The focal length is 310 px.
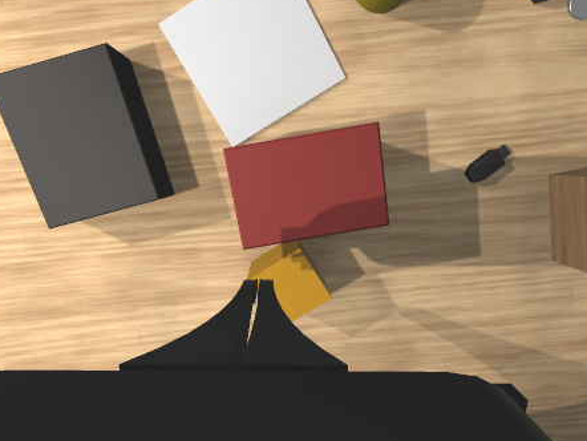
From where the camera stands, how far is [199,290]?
0.217 metres

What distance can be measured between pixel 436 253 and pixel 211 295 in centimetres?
16.2

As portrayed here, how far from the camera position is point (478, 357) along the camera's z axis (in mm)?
239

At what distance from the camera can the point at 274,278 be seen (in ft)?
0.591

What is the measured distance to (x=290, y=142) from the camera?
15.1 cm

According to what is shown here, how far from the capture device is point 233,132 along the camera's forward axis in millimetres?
197

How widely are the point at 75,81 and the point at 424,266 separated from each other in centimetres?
24.4

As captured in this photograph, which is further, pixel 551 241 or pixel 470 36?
pixel 551 241

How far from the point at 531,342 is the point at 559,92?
0.177 meters

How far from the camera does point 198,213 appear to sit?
0.680 ft

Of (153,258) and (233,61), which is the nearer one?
(233,61)

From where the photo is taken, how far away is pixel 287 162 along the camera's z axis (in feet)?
0.502

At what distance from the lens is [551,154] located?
0.703ft

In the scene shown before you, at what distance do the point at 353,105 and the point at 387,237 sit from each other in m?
0.091

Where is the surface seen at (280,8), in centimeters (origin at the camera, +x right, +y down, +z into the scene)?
(-0.8, -12.7, 18.6)

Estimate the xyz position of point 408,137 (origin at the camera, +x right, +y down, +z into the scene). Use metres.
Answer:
(0.075, -0.054, 0.207)
